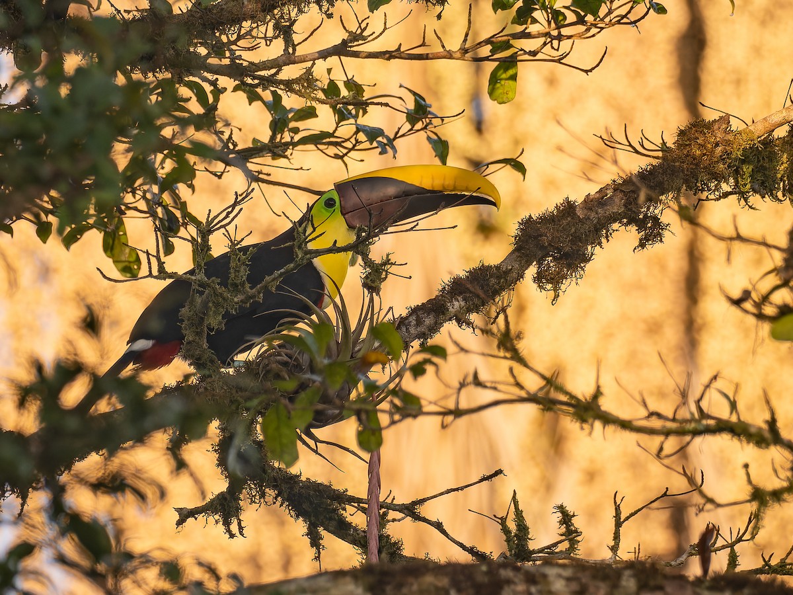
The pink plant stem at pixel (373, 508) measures 12 mm across.
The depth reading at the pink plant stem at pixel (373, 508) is 1084 mm.
